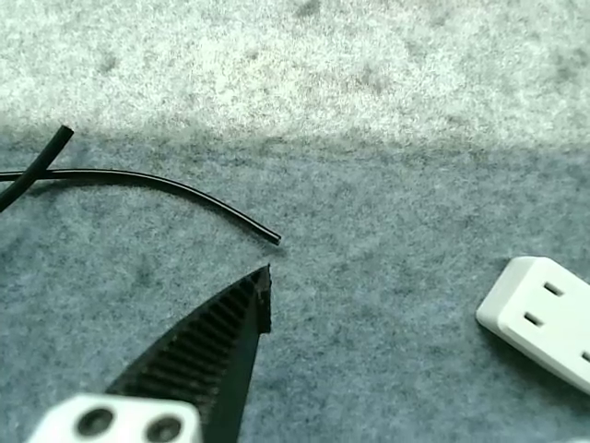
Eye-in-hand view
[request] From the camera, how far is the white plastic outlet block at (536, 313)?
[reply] Estimated at 134 millimetres.
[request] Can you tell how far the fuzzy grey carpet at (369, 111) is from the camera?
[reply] 164 millimetres.
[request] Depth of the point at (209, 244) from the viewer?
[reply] The camera is 160 millimetres from the point at (209, 244).
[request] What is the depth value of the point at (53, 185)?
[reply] Maybe 166 millimetres.
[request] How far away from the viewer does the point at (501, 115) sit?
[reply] About 161 millimetres.
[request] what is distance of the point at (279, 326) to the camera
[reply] The depth is 155 millimetres.
